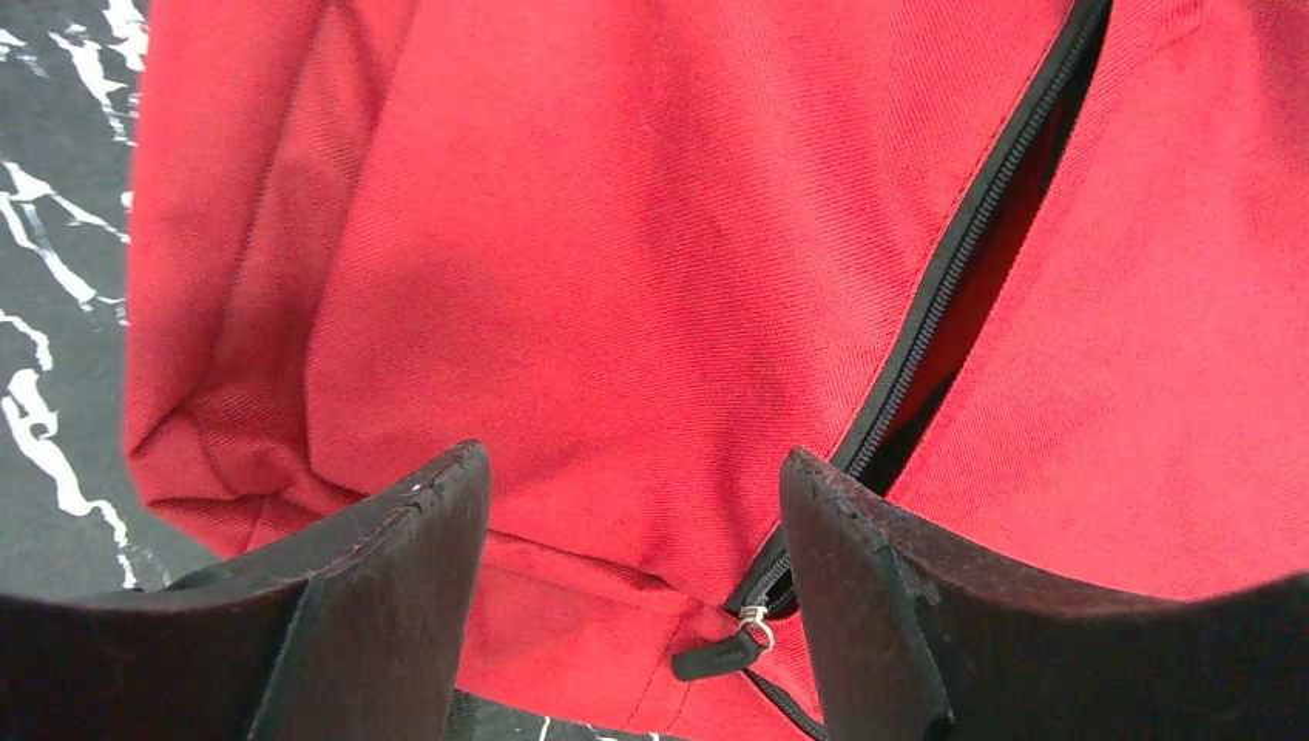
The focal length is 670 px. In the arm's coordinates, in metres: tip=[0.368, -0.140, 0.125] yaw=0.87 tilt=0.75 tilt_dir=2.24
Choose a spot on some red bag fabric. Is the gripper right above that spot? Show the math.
Red bag fabric: at (537, 227)
Spot straight below the gripper: (605, 416)
Gap right in the picture ≈ -0.018 m
Gap up in the picture ≈ 0.053 m
Picture right, in the arm's axes = (cos(yaw), sin(yaw)) = (cos(0.87), sin(0.87)) = (0.645, 0.764)
Picture up, in the arm's axes = (-sin(yaw), cos(yaw)) = (-0.764, 0.645)
Move = gap right · picture right + gap up · picture up = -0.018 · (0.645, 0.764) + 0.053 · (-0.764, 0.645) = (-0.052, 0.020) m
New position = tip + move = (0.368, -0.140) + (-0.052, 0.020) = (0.316, -0.120) m
Distance to move = √((-0.052)² + 0.020²) = 0.056 m
Lined up (within 0.02 m)? 0.056 ≥ 0.02, so no
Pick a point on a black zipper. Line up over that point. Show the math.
Black zipper: at (766, 590)
Spot straight below the gripper: (605, 416)
Gap right in the picture ≈ 0.048 m
Gap up in the picture ≈ -0.054 m
Picture right, in the arm's axes = (cos(yaw), sin(yaw)) = (cos(0.87), sin(0.87)) = (0.645, 0.764)
Picture up, in the arm's axes = (-sin(yaw), cos(yaw)) = (-0.764, 0.645)
Move = gap right · picture right + gap up · picture up = 0.048 · (0.645, 0.764) + (-0.054) · (-0.764, 0.645) = (0.072, 0.002) m
New position = tip + move = (0.368, -0.140) + (0.072, 0.002) = (0.440, -0.138) m
Distance to move = √(0.072² + 0.002²) = 0.072 m
Lined up before moving (within 0.02 m)? 0.072 ≥ 0.02, so no
